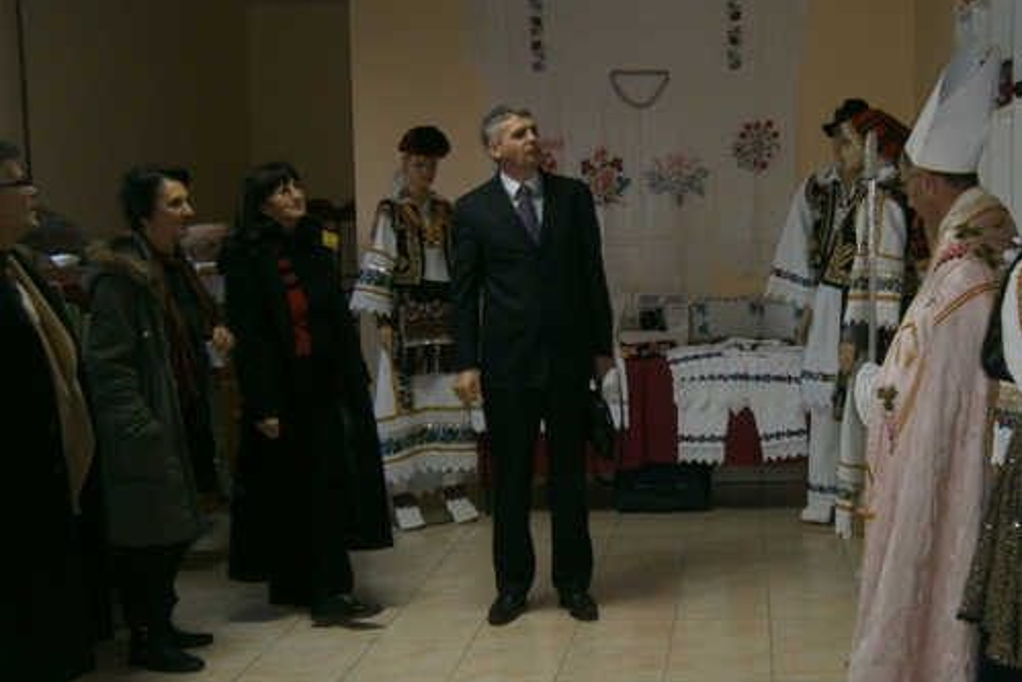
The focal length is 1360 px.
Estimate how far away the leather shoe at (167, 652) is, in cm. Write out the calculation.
Opposite edges: (129, 649), (204, 660)
Real size parallel to the image plane ≈ 24.6 cm
Apparent size = sqrt((204 - 129)^2 + (660 - 649)^2) = 76 px
Distance from the camera = focal length * real size / apparent size = 1360 * 24.6 / 76 = 440.2 cm
